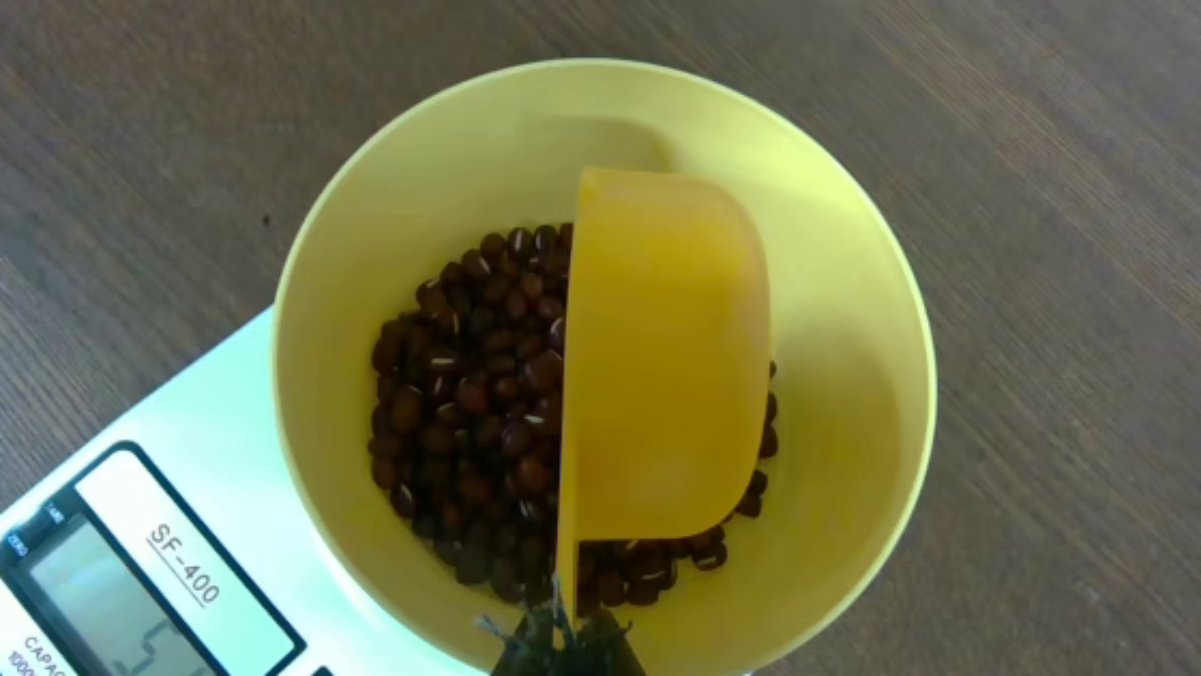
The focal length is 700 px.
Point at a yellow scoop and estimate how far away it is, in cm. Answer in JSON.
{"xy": [665, 335], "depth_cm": 11.1}
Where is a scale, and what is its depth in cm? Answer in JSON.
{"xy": [157, 632], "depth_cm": 16.1}
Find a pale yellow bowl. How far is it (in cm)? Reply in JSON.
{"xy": [466, 170], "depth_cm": 14.6}
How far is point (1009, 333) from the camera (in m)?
0.237
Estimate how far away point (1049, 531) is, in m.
0.218
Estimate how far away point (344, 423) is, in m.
0.134
